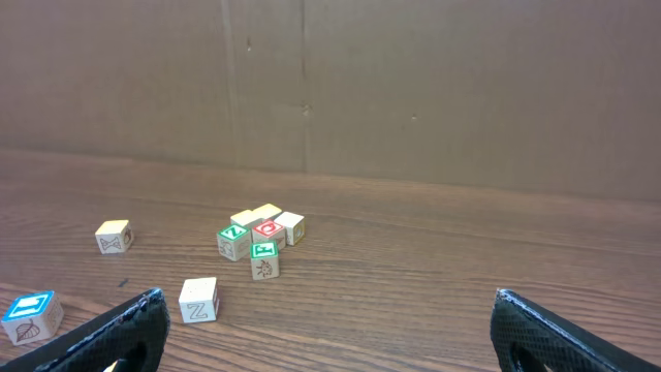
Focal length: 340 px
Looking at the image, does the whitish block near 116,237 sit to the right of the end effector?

No.

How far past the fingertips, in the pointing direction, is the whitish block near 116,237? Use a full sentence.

The approach-axis offset between the TCP and the whitish block near 116,237 is 27.8 cm.

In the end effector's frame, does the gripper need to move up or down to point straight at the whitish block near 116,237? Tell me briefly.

Shift down.

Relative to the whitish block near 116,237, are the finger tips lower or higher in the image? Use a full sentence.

In the image, the finger tips appear lower than the whitish block near 116,237.

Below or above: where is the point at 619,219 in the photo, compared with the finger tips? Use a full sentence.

In the photo, the point at 619,219 is above the finger tips.

